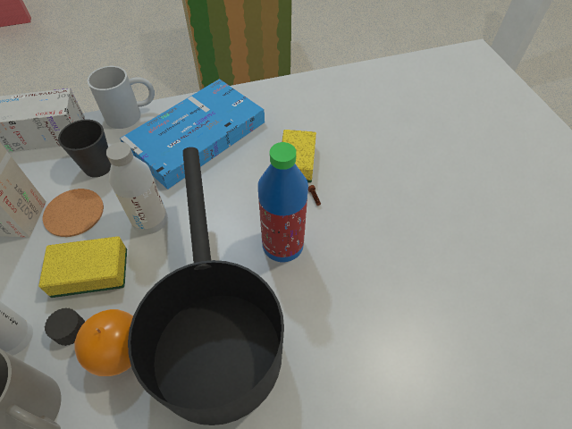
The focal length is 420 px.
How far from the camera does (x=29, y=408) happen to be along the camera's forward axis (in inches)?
17.47

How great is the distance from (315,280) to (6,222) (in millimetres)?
452

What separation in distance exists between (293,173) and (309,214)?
188 millimetres

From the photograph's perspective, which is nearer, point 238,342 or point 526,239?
point 238,342

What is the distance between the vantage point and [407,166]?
0.725 meters

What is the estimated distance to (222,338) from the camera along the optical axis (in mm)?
548

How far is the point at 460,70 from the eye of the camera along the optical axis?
87.9cm

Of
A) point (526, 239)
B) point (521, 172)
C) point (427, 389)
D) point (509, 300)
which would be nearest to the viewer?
point (427, 389)

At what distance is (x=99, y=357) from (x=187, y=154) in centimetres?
27.4

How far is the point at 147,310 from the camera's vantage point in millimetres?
496

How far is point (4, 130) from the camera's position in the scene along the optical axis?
27.49 inches

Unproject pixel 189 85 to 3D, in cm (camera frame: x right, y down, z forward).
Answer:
(-50.5, -67.9, 220.9)

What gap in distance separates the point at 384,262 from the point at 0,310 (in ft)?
1.628

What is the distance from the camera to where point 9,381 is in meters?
0.411

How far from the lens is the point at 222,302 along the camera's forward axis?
57.6cm

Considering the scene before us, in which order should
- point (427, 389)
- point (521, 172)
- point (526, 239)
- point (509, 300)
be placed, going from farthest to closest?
point (521, 172)
point (526, 239)
point (509, 300)
point (427, 389)

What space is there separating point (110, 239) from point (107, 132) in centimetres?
26.4

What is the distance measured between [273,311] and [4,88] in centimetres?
234.5

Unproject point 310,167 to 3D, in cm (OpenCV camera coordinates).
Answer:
(4.0, -7.5, 67.6)

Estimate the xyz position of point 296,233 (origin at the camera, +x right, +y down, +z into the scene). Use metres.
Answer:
(0.014, 0.026, 0.563)

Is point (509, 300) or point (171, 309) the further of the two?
point (509, 300)

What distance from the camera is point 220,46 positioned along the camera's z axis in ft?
5.810

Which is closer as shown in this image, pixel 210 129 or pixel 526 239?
pixel 526 239
